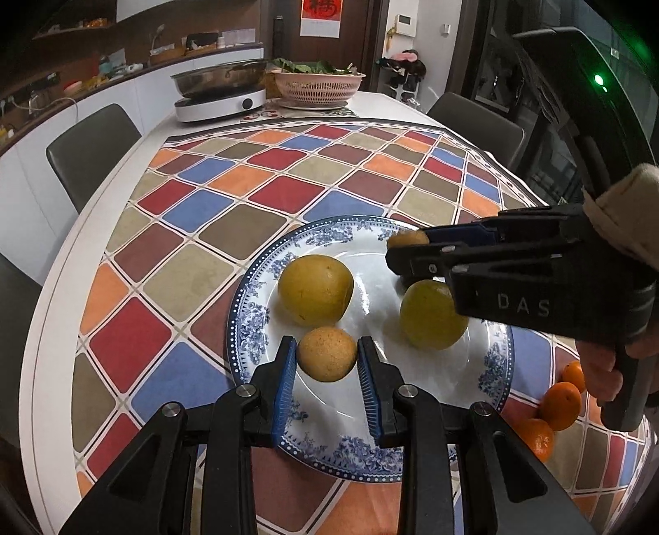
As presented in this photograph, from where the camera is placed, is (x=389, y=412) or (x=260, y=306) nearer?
(x=389, y=412)

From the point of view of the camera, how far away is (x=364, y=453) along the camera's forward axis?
116 millimetres

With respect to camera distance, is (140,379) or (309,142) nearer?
(140,379)

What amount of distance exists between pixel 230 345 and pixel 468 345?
0.563 feet

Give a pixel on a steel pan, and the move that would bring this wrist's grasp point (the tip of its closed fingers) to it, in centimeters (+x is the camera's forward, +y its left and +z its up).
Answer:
[218, 80], offset (26.9, 24.4, 48.4)

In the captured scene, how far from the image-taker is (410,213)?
0.273 metres

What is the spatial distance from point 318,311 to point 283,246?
8.2 cm

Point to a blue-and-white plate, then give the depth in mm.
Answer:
(247, 325), 161 mm

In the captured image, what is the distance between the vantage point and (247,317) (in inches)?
6.49

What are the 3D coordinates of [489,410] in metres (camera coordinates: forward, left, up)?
(0.061, -0.052, -0.042)

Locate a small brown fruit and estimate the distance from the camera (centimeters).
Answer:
[327, 359], 10.3 centimeters

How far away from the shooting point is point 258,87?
486 mm

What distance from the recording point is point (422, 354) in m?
0.164

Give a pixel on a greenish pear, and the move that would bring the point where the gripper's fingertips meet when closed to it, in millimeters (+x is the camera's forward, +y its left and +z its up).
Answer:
[431,315], offset (11, -63, 13)

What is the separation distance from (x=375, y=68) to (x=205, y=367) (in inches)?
92.77

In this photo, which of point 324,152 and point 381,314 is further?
point 324,152

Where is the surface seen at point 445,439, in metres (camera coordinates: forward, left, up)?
(0.054, -0.033, -0.044)

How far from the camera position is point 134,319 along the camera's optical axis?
16.5 centimetres

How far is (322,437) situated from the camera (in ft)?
0.400

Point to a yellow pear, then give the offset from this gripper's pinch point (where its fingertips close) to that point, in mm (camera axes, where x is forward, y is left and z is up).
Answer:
[315,288], offset (16, 6, 30)

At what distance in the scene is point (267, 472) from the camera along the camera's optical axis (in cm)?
11.3

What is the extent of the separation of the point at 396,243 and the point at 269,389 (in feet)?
0.369
